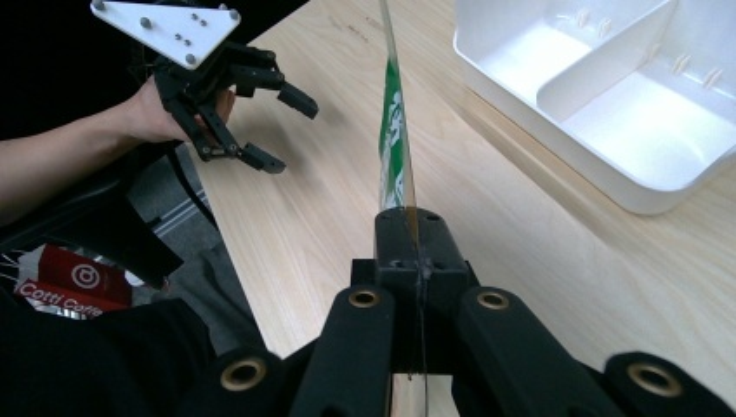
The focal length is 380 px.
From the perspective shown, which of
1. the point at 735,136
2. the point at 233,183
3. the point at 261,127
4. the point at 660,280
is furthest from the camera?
the point at 261,127

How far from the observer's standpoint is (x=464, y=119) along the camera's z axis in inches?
14.26

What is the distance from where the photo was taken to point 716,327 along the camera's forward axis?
0.749 ft

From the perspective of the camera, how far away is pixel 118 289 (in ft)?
4.056

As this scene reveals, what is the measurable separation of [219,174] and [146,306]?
19.3 cm

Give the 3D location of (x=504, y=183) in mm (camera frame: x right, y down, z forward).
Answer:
(115, -21, 317)

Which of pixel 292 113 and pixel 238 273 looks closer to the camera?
pixel 238 273

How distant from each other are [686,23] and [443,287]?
344 mm

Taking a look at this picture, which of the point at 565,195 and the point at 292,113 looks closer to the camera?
the point at 565,195

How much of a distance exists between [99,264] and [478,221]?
1.339 meters

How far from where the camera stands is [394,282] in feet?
0.256

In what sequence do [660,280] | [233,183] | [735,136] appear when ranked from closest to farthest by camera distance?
[660,280], [735,136], [233,183]

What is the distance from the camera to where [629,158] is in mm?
291

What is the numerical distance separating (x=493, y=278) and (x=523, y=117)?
0.133 meters

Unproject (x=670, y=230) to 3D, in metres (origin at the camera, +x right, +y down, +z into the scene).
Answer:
(0.211, 0.015, 0.261)

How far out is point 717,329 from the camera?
8.96 inches

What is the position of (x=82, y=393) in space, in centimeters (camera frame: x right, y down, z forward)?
(-24.1, 15.6, 31.6)

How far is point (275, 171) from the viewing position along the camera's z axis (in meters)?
0.346

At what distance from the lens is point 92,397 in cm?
31.9

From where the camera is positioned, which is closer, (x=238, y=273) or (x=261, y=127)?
(x=238, y=273)

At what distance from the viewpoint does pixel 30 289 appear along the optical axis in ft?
3.345

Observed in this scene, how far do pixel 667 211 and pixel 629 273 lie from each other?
2.20 inches

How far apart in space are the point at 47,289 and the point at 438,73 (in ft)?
4.006
